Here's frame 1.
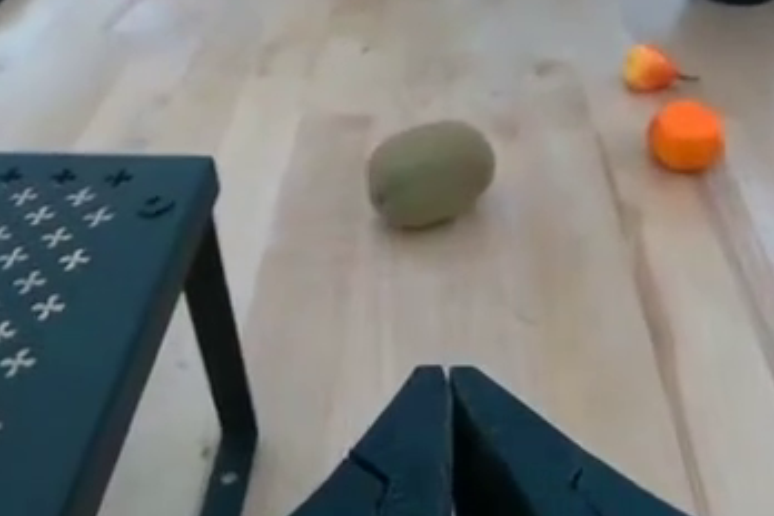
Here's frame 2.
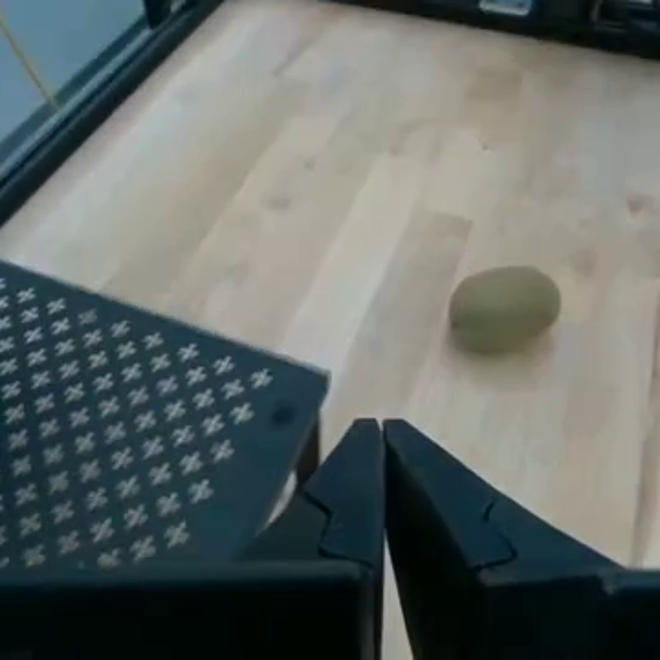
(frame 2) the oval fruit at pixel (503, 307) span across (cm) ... 6.9
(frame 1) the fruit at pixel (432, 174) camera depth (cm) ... 36.2
